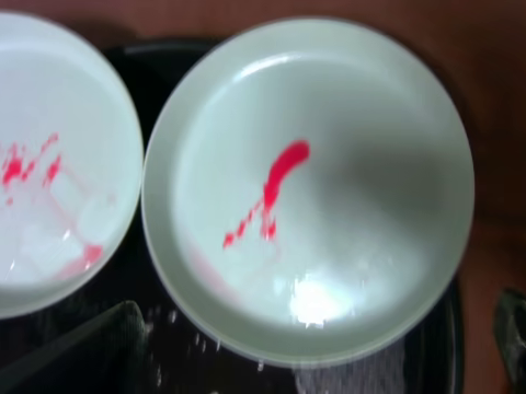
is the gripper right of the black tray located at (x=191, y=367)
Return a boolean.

true

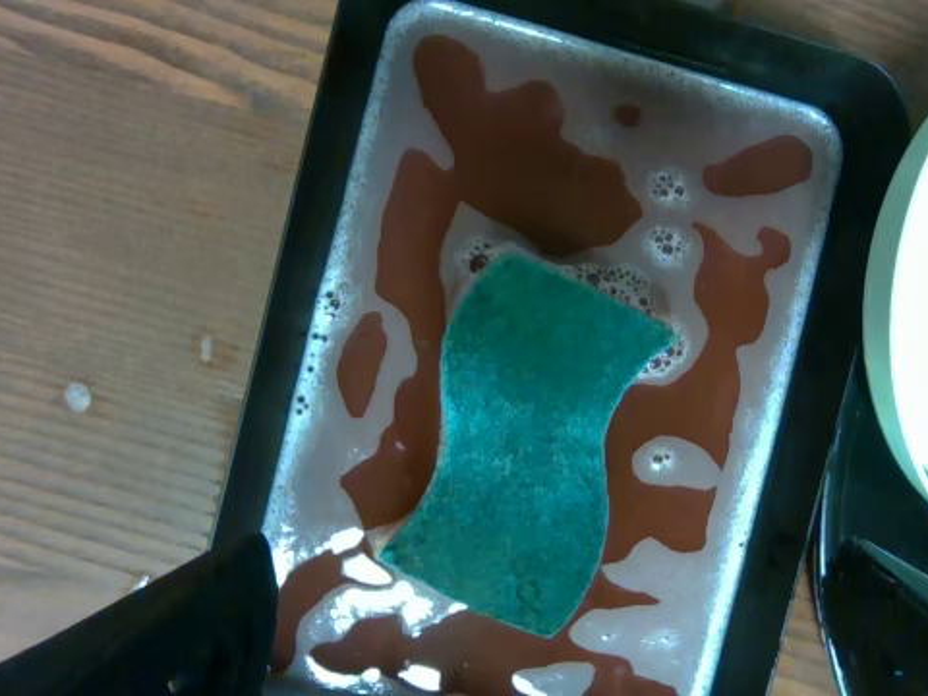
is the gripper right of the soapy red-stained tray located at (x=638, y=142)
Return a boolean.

false

